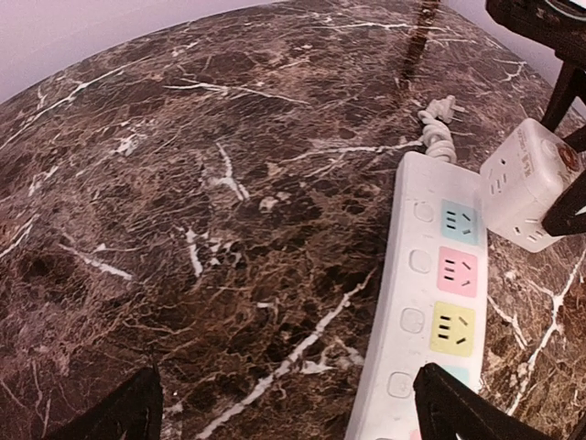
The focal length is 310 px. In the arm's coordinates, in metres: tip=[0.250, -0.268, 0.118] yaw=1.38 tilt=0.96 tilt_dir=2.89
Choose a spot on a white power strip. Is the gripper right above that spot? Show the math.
White power strip: at (430, 320)
Where the gripper would land: (279, 390)
Error right in the picture: about 0.096 m
Error up in the picture: about 0.036 m
Picture right, in the arm's axes = (cos(yaw), sin(yaw)) = (cos(1.38), sin(1.38)) = (0.190, 0.982)
Picture up, in the arm's axes = (-sin(yaw), cos(yaw)) = (-0.982, 0.190)
Move = error right * picture right + error up * picture up = 0.096 * (0.190, 0.982) + 0.036 * (-0.982, 0.190) = (-0.017, 0.101) m
Target = tip + move = (0.250, -0.268) + (-0.017, 0.101) = (0.233, -0.167) m
Length of the move = sqrt((-0.017)^2 + 0.101^2) = 0.102 m
Lined up (within 0.02 m)? 0.102 >= 0.02, so no
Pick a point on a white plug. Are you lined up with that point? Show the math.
White plug: at (532, 169)
Where the gripper would land: (279, 390)
Error right in the picture: about 0.129 m
Error up in the picture: about 0.088 m
Picture right, in the arm's axes = (cos(yaw), sin(yaw)) = (cos(1.38), sin(1.38)) = (0.190, 0.982)
Picture up, in the arm's axes = (-sin(yaw), cos(yaw)) = (-0.982, 0.190)
Move = error right * picture right + error up * picture up = 0.129 * (0.190, 0.982) + 0.088 * (-0.982, 0.190) = (-0.062, 0.143) m
Target = tip + move = (0.250, -0.268) + (-0.062, 0.143) = (0.188, -0.125) m
Length of the move = sqrt((-0.062)^2 + 0.143^2) = 0.156 m
Lined up (within 0.02 m)? 0.156 >= 0.02, so no
